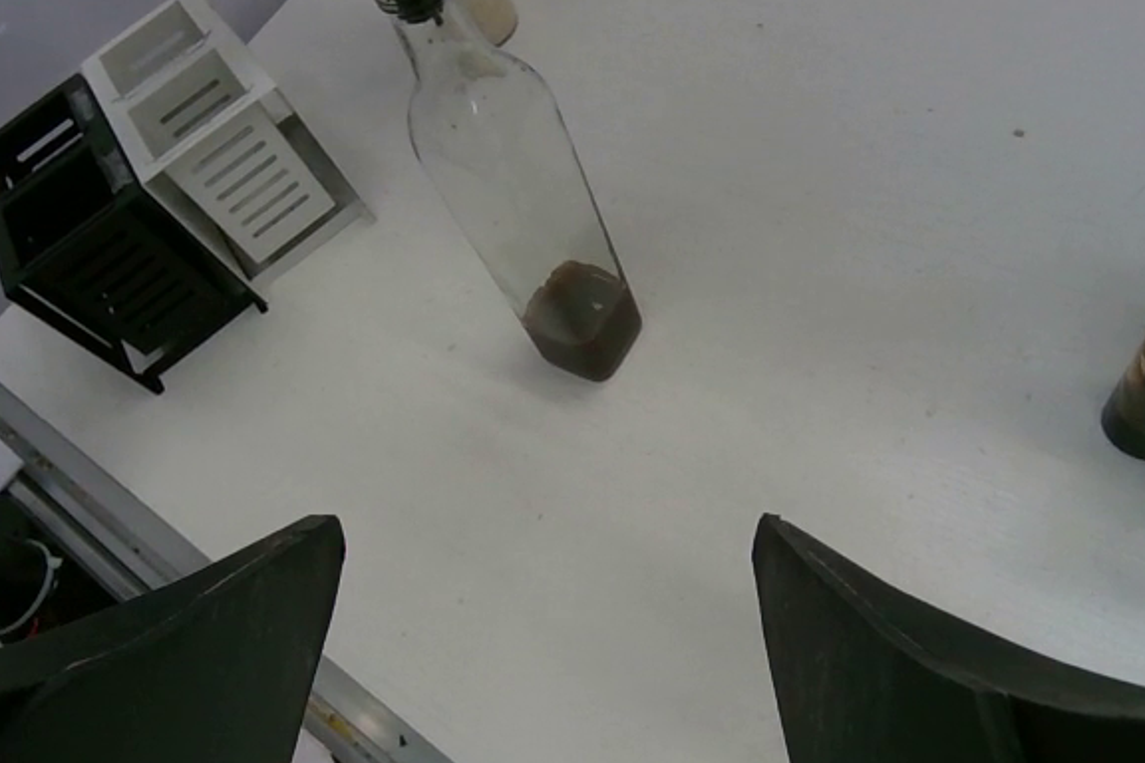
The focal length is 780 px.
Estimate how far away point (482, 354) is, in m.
0.515
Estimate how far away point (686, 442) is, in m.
0.443
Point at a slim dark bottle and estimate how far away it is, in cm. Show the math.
Pixel: (488, 128)
Endpoints: (436, 185), (566, 132)
Apparent size = sqrt((566 - 436)**2 + (185 - 132)**2) = 140 px
Physical size ~ 6.4 cm
Depth = focal length * physical size / apparent size = 780 * 6.4 / 140 = 35.7 cm
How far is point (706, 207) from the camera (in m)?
0.511
